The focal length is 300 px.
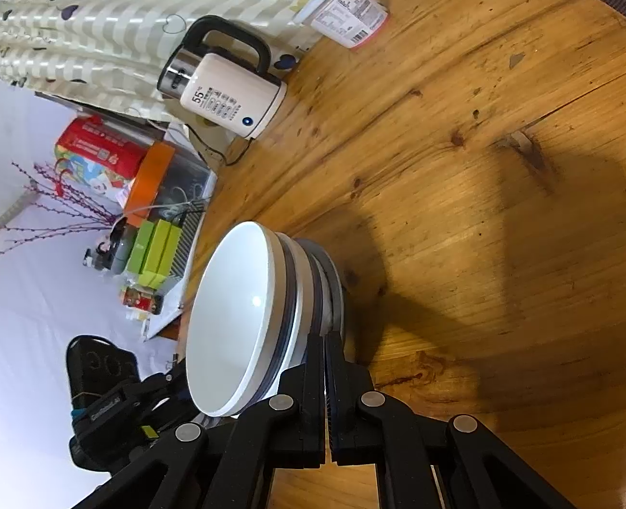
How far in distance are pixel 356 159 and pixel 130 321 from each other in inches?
52.02

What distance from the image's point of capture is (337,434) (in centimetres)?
6.7

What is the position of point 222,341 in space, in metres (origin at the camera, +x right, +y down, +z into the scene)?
(-0.060, 0.057, 0.183)

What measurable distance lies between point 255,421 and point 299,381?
26 millimetres

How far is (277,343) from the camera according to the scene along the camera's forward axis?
4.81 inches

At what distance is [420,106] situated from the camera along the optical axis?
0.637 ft

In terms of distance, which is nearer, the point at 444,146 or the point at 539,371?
the point at 539,371

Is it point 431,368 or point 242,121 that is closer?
point 431,368

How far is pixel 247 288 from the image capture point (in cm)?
18.5

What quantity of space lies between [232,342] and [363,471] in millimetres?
115

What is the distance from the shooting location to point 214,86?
17.98 inches

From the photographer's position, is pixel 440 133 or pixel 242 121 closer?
pixel 440 133

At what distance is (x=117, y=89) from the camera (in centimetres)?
55.3

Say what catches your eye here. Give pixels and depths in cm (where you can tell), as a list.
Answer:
- heart-patterned curtain (74, 9)
- white electric kettle (229, 96): 47.7 cm
- labelled plastic tub (349, 14): 27.9 cm
- white floor (27, 370)

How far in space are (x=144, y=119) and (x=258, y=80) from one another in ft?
1.789

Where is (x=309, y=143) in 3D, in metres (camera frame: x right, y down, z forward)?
(-0.005, -0.132, 0.333)

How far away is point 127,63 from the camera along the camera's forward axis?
504 mm

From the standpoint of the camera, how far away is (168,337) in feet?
4.070
